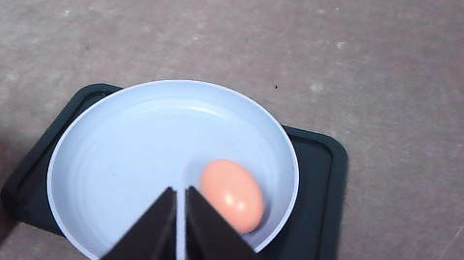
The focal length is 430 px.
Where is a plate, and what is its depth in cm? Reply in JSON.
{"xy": [148, 139], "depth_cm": 40.4}
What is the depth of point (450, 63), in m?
0.49
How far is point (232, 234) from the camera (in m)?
0.09
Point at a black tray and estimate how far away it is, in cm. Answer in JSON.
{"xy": [302, 250], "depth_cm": 32.7}
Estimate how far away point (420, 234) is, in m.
0.34
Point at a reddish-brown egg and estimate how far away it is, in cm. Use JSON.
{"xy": [227, 185], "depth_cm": 32.9}
